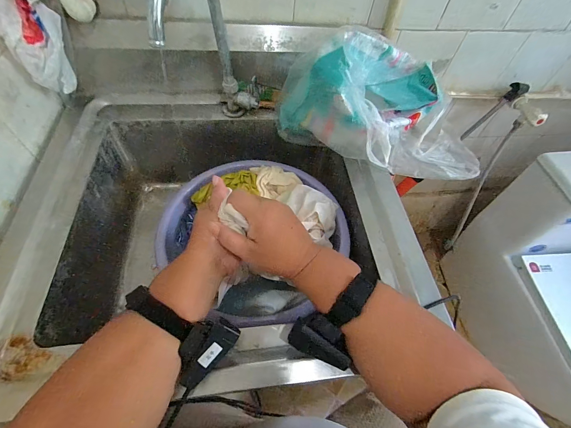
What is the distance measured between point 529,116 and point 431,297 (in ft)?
1.811

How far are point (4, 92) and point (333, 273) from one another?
0.534 m

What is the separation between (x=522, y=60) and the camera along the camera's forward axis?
25.44 inches

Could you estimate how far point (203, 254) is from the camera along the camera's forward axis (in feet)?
1.055

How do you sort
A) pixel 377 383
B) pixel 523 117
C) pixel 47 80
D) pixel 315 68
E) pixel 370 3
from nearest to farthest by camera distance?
pixel 377 383, pixel 315 68, pixel 47 80, pixel 370 3, pixel 523 117

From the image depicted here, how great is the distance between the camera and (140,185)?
2.111 ft

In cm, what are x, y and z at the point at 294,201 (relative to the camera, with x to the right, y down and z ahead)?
(1.5, -2.2, 50.0)

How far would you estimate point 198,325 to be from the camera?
0.977ft

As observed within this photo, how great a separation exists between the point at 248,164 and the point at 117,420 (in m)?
0.446

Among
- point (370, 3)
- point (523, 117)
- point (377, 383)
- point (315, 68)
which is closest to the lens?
point (377, 383)

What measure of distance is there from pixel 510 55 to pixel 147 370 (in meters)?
0.882

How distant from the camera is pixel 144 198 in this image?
657 millimetres

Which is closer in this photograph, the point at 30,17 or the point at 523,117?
the point at 30,17

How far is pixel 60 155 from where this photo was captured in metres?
0.469

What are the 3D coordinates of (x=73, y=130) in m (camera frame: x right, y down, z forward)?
(-0.377, -0.149, 0.504)

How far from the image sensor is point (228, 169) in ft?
1.884

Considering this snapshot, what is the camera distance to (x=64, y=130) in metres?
0.499

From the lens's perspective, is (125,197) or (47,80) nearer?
(47,80)

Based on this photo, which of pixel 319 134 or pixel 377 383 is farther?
pixel 319 134

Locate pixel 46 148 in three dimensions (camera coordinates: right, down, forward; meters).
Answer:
(-0.401, -0.110, 0.475)

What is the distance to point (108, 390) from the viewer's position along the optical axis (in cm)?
24.4

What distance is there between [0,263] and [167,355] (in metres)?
0.277

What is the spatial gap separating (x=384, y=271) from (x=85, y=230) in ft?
1.498
